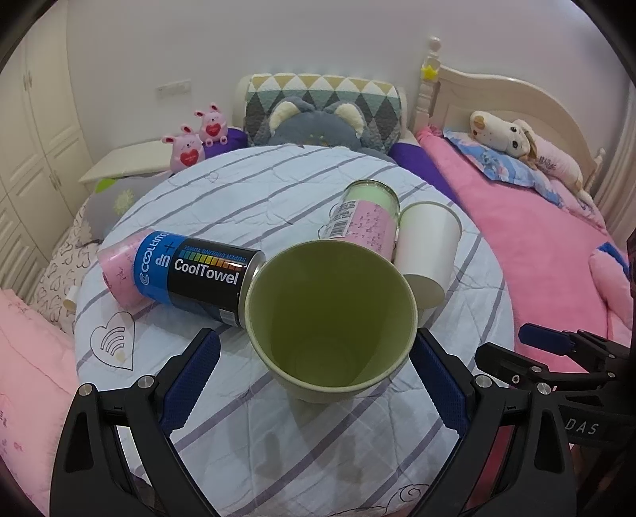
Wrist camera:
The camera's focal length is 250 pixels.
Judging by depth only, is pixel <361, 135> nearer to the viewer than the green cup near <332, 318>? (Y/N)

N

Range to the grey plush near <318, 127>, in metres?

0.779m

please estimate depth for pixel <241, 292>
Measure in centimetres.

16.1cm

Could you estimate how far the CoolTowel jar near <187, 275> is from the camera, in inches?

6.4in

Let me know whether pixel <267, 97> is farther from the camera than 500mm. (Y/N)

Y

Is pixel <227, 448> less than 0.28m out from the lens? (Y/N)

Y

